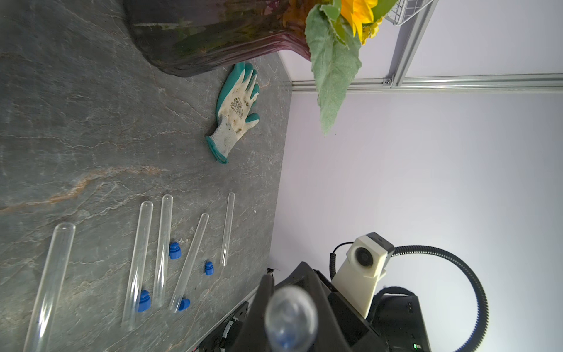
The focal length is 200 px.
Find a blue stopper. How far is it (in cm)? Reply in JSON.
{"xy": [174, 252], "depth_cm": 29.7}
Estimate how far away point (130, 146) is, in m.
0.234
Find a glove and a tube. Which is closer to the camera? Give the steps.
Glove: at (241, 89), depth: about 41.3 cm
Tube: at (192, 253), depth: about 34.7 cm
Compare the depths: 34.7 < 41.3
Closer: tube
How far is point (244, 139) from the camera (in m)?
0.480
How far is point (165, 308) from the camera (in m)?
0.307
